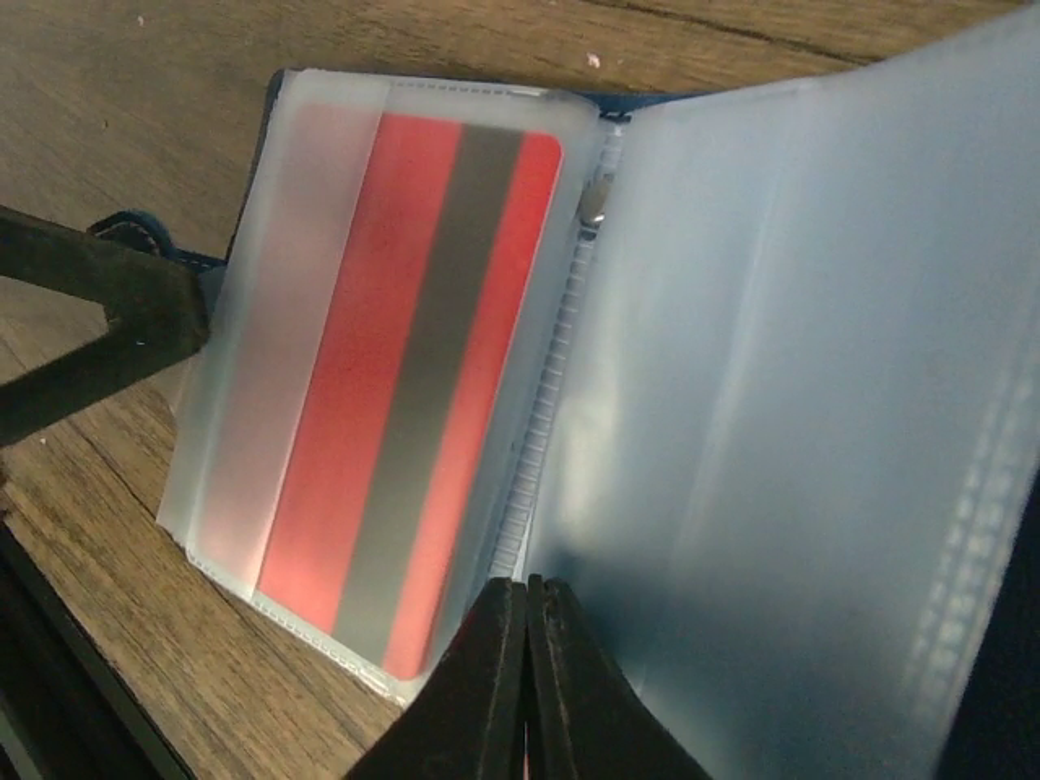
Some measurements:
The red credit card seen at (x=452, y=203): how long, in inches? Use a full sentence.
Taking its longest dimension, the red credit card seen at (x=452, y=203) measures about 3.3 in.
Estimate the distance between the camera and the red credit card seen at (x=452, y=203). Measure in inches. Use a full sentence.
The image puts the red credit card seen at (x=452, y=203) at a depth of 3.8 in.
